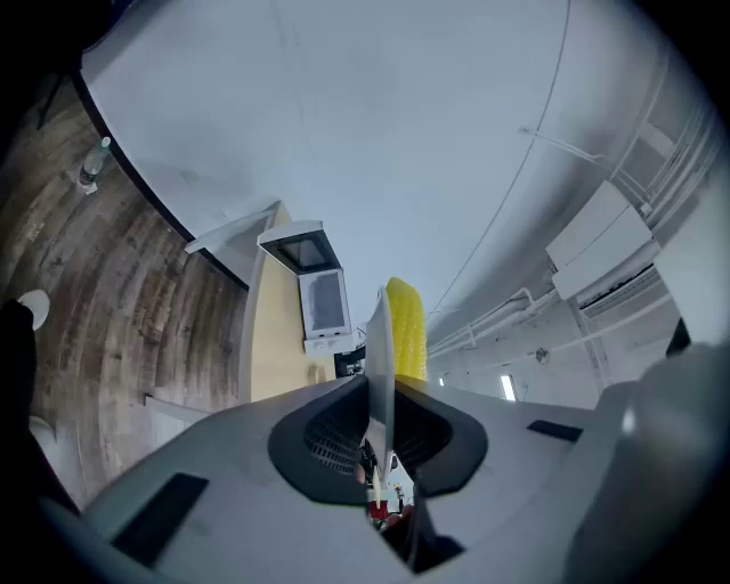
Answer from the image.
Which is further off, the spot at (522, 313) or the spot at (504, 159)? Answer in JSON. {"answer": "spot at (522, 313)"}
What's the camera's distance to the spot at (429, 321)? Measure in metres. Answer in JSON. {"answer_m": 3.15}
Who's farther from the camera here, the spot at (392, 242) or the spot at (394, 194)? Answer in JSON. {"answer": "spot at (392, 242)"}
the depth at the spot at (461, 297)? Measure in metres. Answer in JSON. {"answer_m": 2.26}
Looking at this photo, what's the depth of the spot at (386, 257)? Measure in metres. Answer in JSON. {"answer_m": 1.30}
